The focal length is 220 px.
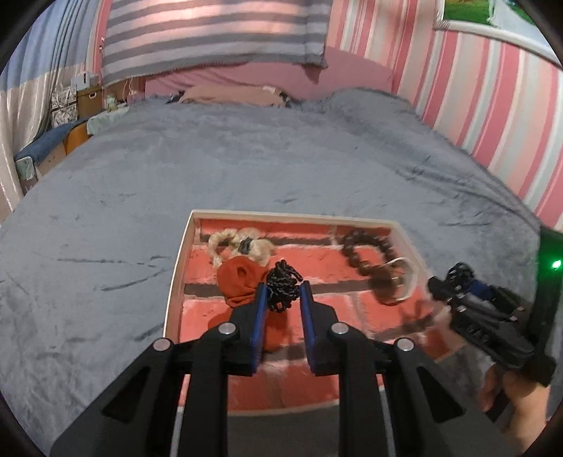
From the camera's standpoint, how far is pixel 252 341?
0.237 ft

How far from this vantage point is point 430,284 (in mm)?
181

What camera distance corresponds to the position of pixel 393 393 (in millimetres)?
51

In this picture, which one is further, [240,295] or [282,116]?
[282,116]

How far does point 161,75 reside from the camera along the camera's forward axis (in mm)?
1097

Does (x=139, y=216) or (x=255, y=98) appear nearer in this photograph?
(x=139, y=216)

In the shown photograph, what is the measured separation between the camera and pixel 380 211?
430 mm

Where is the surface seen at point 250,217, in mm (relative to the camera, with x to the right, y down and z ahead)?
(-44, -19, 295)

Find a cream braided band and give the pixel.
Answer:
(239, 243)

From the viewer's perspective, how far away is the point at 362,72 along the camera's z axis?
1.331 metres

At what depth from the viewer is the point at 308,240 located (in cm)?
31.9

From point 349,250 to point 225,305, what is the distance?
0.607 feet

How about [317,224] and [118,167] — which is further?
[118,167]

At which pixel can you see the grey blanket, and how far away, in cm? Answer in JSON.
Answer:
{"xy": [246, 158], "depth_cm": 50.5}

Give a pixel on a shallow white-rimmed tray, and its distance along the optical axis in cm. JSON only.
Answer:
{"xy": [182, 255], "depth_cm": 22.5}

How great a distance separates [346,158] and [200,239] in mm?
528

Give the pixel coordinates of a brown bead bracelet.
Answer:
[366,246]

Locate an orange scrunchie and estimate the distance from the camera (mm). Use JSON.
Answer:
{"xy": [239, 281], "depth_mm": 189}

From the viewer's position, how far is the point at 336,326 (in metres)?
0.077

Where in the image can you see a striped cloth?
(211, 35)

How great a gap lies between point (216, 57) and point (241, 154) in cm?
122.7

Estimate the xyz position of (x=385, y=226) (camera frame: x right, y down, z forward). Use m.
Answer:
(0.179, -0.008, 0.345)

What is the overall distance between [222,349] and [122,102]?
2.026 meters
